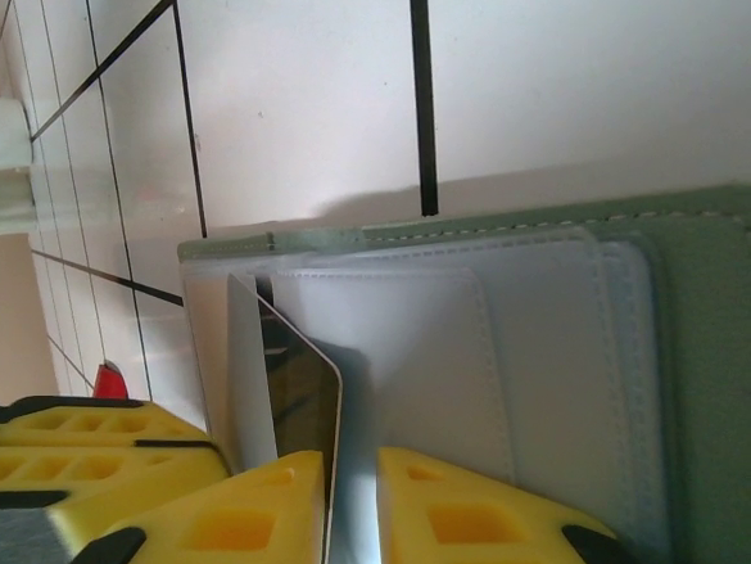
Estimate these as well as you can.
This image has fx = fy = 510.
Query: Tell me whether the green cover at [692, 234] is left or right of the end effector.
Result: Right
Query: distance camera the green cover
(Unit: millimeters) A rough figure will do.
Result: 56 mm
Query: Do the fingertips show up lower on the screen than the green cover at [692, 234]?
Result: Yes
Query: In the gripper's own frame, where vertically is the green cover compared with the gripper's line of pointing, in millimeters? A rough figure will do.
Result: 53 mm up
